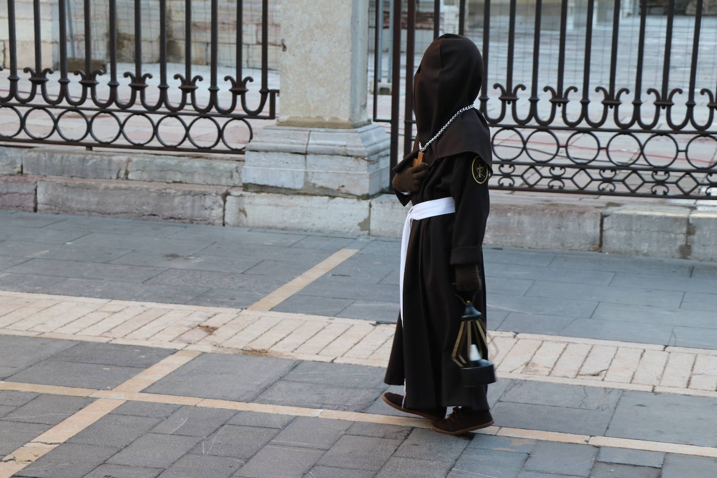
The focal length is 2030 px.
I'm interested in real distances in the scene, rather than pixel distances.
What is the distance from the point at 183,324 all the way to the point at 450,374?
10.8 ft

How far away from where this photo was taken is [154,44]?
35000 millimetres

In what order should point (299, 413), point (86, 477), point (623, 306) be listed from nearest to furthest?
point (86, 477)
point (299, 413)
point (623, 306)

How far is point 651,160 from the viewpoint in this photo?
66.2ft

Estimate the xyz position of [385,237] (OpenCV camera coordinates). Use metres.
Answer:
(0.21, -0.01, 15.55)

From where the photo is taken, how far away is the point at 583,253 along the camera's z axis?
48.5 ft

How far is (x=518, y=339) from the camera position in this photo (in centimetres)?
1073

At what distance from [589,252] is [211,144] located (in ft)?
17.6

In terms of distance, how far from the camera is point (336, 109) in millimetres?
15516

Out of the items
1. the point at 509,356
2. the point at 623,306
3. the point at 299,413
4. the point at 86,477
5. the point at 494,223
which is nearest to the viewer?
the point at 86,477

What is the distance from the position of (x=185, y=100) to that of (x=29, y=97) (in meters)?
1.73

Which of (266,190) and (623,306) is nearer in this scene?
(623,306)

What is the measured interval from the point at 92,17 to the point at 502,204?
60.1 feet

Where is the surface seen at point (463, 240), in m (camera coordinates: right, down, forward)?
(0.41, 0.01, 7.88)

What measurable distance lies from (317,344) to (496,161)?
5040 millimetres

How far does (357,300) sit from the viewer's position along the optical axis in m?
12.3

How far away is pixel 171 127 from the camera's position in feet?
74.3

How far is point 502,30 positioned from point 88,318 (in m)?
29.4

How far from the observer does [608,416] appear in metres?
8.67

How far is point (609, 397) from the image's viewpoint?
9.12m

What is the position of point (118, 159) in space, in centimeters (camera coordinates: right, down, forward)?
(-197, -65, 1667)

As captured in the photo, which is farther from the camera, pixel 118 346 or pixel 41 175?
pixel 41 175

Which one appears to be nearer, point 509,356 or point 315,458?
point 315,458
